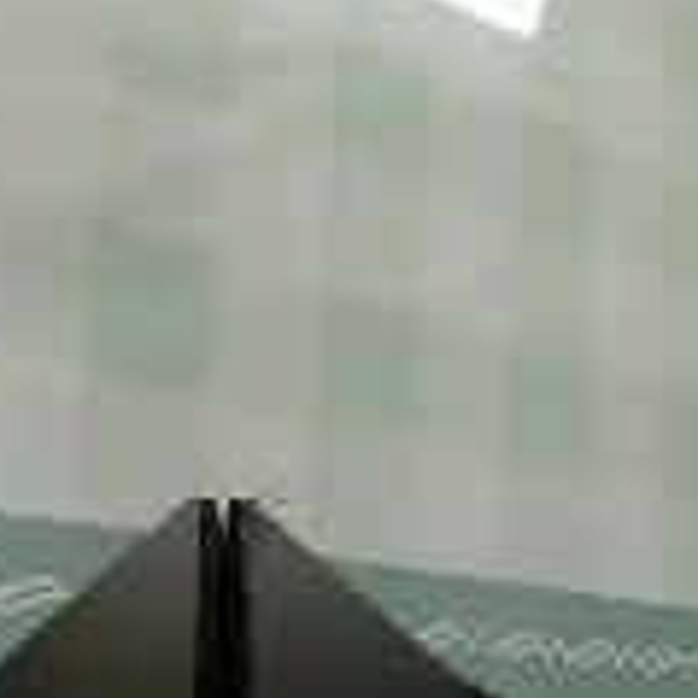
**Question:** Camera distance of the surface at 548,49 in m? Format: JSON
**Answer:** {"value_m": 0.498}

**Question:** The surface at 554,695 — depth in m? Format: JSON
**Answer:** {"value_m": 0.450}

**Question:** Estimate how far from the lens the surface at 2,26 is. Measure in m. Format: JSON
**Answer:** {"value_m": 0.356}

**Question:** The surface at 454,360 is further than the surface at 2,214 by how much in m? Format: JSON
**Answer:** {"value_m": 0.097}

**Question:** What's the distance from my viewpoint to the surface at 636,513 in m? Format: JSON
**Answer:** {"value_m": 0.491}

**Question:** What distance separates the surface at 601,489 from the camera in m? Format: JSON
**Answer:** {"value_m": 0.481}

